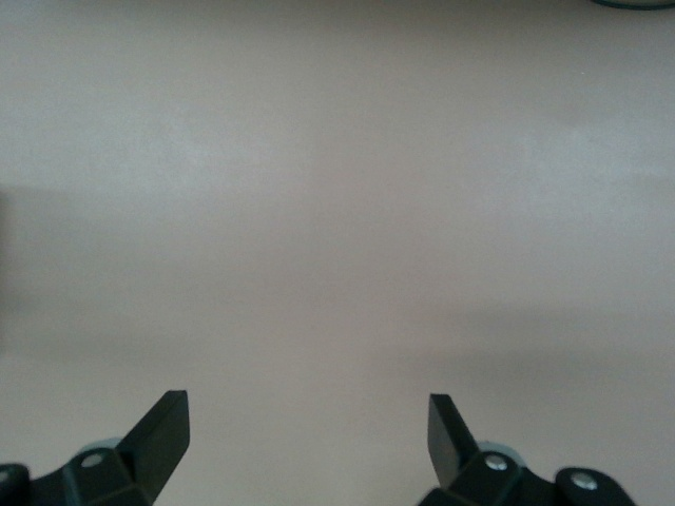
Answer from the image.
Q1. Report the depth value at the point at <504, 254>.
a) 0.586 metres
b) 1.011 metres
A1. a

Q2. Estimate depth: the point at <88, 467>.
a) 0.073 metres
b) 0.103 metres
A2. b

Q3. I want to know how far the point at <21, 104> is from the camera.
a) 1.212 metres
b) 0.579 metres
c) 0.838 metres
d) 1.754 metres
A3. b

